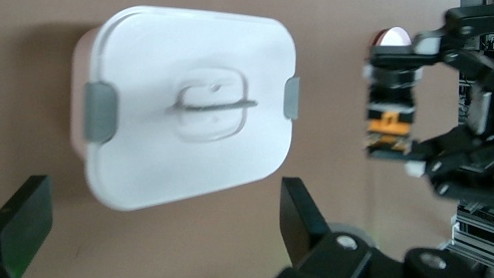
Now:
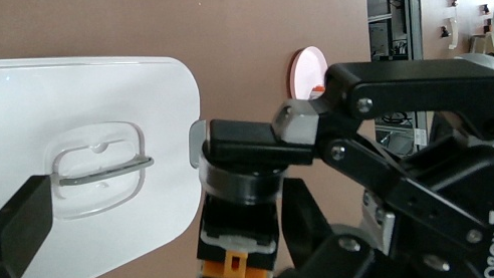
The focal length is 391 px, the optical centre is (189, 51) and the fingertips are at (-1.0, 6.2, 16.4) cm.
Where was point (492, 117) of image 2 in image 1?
out of view
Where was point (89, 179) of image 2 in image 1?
[209, 109]
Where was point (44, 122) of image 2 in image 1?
[176, 61]
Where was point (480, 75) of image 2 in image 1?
out of view
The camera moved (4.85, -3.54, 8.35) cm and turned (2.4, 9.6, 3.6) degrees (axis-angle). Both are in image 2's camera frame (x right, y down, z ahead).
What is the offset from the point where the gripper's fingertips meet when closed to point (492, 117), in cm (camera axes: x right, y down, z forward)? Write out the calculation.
Same point in image 1: out of view, so can't triangulate
Depth by eye: about 16.9 cm
Right of the camera: about 13.3 cm
Down from the camera: about 2.9 cm
Offset = (right, down, depth) - fingertips = (13.3, 2.9, 16.9) - (-1.0, 6.2, 16.4) = (14.3, -3.3, 0.5) cm
Between the fingers? no
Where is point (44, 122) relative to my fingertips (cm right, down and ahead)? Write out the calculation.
Same point in image 1: (176, 61)
Lens distortion: small
Corrected for the turn = (176, 61) rotated by (-2.4, -9.6, -3.6) degrees = (111, 81)
Parallax in x = 111 - 44 = 67 px
Pixels from centre = 111 - 189 = -78 px
Depth = (focal length * move right - pixels from centre * move ahead) / parallax = (391 * 4.85 - (-78) * 8.35) / 67 = (1896.35 - (-651.3)) / 67 = 2547.65 / 67 = 38.0 cm
Right of the camera: about -14.3 cm
Down from the camera: about 7.0 cm
Offset = (right, down, depth) - fingertips = (-14.3, 7.0, 38.0) - (-1.0, 6.2, 16.4) = (-13.3, 0.8, 21.6) cm
Between the fingers? no
